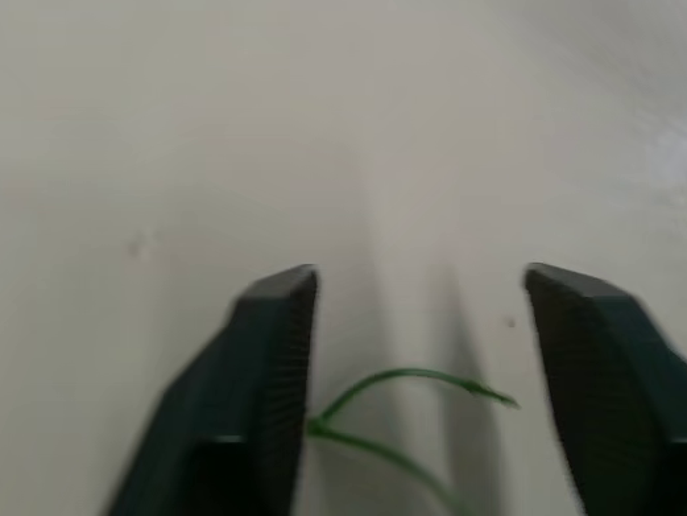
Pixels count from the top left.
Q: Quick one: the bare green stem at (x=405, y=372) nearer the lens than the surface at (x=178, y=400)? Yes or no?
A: no
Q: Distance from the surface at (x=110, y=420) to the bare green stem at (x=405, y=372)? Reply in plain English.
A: I'd say 6.0 cm.
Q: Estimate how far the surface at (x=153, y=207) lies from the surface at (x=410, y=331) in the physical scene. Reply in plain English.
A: Straight line: 6.3 cm.
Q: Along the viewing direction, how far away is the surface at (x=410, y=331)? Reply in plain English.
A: I'd estimate 12.4 cm.
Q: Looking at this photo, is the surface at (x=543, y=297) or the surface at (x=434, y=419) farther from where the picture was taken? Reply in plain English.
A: I think the surface at (x=434, y=419).
